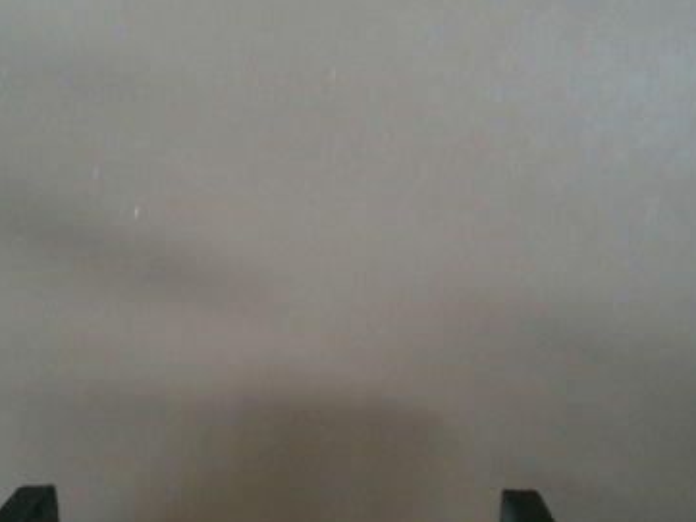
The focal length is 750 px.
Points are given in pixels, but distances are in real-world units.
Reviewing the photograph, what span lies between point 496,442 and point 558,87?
173mm

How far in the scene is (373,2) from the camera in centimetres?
32.3

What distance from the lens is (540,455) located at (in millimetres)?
376

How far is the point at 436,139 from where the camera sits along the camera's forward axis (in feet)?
1.11

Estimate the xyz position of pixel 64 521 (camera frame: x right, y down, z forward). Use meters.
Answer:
(-0.145, 0.133, 0.377)

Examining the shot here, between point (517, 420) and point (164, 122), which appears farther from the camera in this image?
point (517, 420)

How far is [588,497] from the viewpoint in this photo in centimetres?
38.2

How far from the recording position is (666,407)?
37.2cm

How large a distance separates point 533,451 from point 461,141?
159 mm

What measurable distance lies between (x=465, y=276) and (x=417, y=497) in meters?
0.12

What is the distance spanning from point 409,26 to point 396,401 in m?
0.18

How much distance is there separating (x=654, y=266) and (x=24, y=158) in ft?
0.97

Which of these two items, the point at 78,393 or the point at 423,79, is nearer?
the point at 423,79

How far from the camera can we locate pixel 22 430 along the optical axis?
36.4 centimetres

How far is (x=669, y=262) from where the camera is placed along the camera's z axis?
1.163ft

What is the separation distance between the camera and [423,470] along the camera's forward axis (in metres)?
0.38

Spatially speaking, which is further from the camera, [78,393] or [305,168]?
[78,393]

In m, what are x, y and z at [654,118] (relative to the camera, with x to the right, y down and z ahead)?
(0.138, -0.064, 0.338)

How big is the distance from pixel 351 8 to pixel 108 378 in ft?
0.68

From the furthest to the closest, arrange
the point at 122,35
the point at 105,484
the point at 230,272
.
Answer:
the point at 105,484
the point at 230,272
the point at 122,35

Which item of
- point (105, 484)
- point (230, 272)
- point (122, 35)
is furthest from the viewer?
point (105, 484)

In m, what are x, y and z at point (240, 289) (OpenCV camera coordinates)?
(-0.051, 0.013, 0.351)

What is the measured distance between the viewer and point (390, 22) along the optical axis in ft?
1.07
